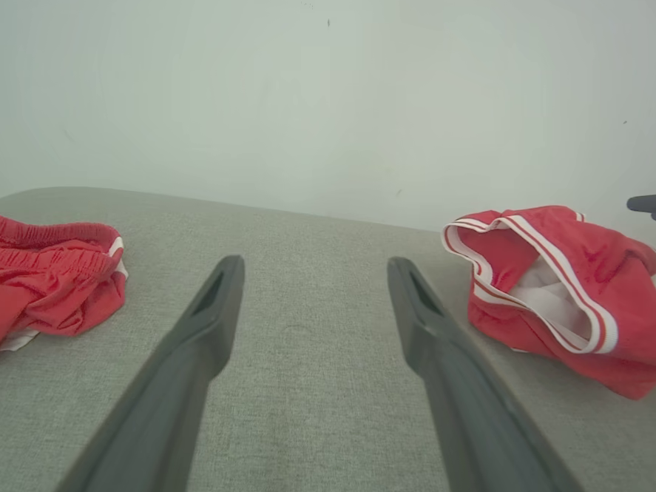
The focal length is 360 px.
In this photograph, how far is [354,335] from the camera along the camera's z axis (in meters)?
0.282

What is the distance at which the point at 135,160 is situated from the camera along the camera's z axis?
60.8cm

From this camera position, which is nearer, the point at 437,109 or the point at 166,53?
the point at 166,53

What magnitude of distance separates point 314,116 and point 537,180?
0.446 metres

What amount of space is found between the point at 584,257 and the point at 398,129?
0.425 metres

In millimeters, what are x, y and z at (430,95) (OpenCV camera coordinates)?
(172, -253, 621)

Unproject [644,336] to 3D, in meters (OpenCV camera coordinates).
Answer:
(0.201, 0.057, 0.231)

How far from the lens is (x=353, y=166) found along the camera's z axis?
65.9 centimetres

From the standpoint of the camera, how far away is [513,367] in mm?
289

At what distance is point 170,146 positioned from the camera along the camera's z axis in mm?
605

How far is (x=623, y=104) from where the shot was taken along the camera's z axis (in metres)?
0.664

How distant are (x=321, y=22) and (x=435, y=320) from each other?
59.2cm

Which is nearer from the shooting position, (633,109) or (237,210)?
(237,210)

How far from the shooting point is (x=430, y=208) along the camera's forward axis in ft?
2.346

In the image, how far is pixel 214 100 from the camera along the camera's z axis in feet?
1.913

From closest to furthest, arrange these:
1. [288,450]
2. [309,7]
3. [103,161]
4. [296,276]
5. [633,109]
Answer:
[288,450]
[296,276]
[309,7]
[103,161]
[633,109]

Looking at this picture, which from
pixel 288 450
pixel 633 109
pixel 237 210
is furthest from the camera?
pixel 633 109

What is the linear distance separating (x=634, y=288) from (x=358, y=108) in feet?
1.560

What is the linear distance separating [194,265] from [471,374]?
0.297 metres

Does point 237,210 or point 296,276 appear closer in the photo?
point 296,276

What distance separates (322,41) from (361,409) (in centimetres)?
54.3

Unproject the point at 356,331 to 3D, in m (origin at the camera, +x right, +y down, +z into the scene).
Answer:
(0.023, 0.068, 0.287)

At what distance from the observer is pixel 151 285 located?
28.9cm
